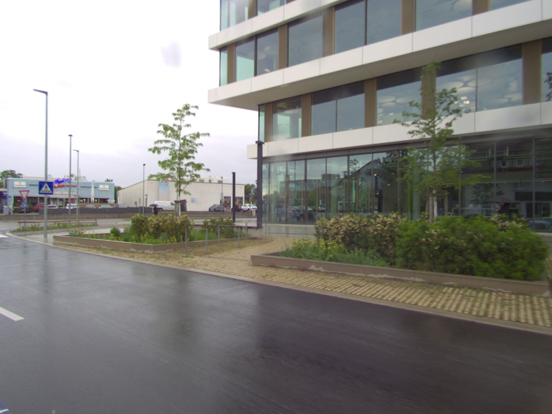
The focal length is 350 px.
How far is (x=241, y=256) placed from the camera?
1070 centimetres

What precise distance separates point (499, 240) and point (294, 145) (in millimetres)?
19617

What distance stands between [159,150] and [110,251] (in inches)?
255

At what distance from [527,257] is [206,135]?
13.7m

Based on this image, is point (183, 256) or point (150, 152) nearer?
point (183, 256)

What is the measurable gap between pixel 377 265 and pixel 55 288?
18.8 meters

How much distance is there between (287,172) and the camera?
26.7 m

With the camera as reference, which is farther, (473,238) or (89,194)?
(89,194)

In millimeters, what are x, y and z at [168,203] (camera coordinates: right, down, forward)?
(-19386, -692, 61379)

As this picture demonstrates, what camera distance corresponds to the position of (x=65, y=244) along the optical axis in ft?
48.2

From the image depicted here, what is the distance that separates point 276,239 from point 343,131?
36.0 feet

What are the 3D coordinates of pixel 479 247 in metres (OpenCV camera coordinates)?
(3.84, 0.74, 6.95)

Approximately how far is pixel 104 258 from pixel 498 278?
33.9 ft

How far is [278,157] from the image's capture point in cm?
2691

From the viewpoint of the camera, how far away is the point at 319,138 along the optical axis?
24374 mm

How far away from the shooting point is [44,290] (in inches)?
743

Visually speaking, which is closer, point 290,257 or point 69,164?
point 290,257

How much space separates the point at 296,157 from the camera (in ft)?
84.8

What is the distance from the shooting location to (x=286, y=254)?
9751 millimetres

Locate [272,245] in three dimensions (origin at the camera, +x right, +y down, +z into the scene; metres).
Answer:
(-0.16, 1.42, 13.37)

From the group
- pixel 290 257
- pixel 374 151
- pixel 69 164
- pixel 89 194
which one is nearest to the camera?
pixel 290 257

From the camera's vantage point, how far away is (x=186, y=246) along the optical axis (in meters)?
11.9

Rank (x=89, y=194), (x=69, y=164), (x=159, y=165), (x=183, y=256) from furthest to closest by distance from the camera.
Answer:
(x=89, y=194) > (x=69, y=164) > (x=159, y=165) > (x=183, y=256)
